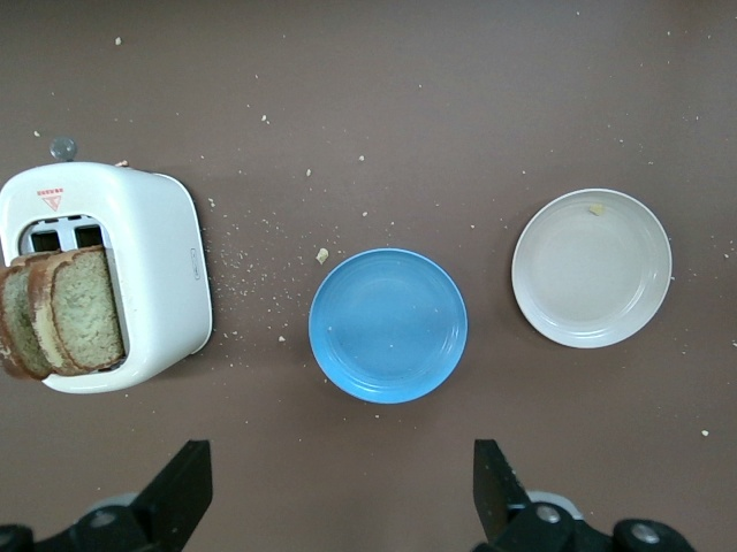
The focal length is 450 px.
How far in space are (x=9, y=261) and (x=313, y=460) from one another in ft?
1.36

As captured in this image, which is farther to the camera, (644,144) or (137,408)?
(137,408)

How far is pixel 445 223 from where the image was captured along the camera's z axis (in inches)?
22.15

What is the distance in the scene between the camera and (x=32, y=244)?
1.370ft

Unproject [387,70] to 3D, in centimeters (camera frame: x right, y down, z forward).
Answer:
(1.9, -25.7, 54.3)

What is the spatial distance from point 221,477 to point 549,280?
0.51 m

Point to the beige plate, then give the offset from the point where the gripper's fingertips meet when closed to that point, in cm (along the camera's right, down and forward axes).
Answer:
(592, 267), offset (28.7, -8.0, 39.4)

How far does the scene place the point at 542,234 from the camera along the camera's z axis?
552 mm

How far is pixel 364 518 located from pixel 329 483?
0.226 ft

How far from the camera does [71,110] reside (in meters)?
0.55

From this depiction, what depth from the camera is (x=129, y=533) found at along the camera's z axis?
0.320 feet

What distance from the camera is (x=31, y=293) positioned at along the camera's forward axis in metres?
0.35

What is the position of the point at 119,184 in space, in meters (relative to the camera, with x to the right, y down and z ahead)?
(-0.237, -0.090, 0.414)

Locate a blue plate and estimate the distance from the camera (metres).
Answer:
(389, 324), 0.573 metres

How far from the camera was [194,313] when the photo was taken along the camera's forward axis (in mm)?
515

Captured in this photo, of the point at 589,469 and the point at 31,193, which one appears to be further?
the point at 589,469

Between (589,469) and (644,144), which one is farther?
(589,469)

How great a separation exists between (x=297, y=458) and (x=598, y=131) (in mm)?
572

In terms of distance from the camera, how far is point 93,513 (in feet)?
0.34
